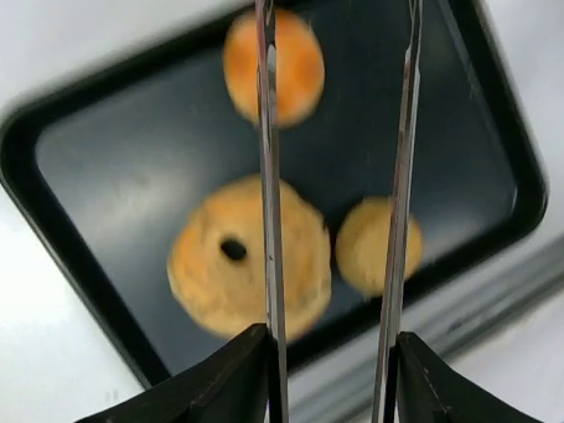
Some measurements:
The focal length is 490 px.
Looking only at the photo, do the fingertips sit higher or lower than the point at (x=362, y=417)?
Higher.
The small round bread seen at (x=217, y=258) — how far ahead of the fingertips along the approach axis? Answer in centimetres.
13.4 centimetres.
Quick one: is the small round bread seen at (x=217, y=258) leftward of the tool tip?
yep
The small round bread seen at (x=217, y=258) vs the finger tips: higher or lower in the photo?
Higher.
